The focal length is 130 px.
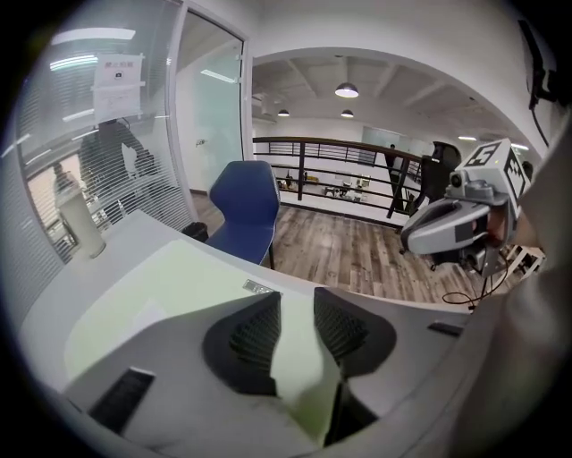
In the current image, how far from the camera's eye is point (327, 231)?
1505 millimetres

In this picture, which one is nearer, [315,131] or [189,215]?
[189,215]

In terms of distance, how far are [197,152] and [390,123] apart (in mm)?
7470

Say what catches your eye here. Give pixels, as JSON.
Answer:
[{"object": "green cover", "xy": [170, 287]}]

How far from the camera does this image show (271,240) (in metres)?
0.759

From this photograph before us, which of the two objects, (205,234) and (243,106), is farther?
(243,106)

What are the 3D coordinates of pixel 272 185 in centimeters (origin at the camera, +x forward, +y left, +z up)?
(69.5, 11.8, 21.5)

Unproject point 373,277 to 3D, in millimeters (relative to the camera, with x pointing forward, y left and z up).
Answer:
(1000, -663, -438)

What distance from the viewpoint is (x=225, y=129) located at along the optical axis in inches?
50.56

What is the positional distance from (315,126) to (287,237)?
6166 millimetres

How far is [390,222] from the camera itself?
165.0cm

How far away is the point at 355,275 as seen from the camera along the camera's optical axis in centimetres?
102.6

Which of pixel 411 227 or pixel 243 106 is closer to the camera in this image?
pixel 411 227

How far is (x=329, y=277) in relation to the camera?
3.291 ft

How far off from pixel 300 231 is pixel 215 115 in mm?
1689

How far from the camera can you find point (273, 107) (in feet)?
12.404

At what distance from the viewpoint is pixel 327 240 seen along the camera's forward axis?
54.19 inches

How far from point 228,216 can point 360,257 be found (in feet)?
3.886
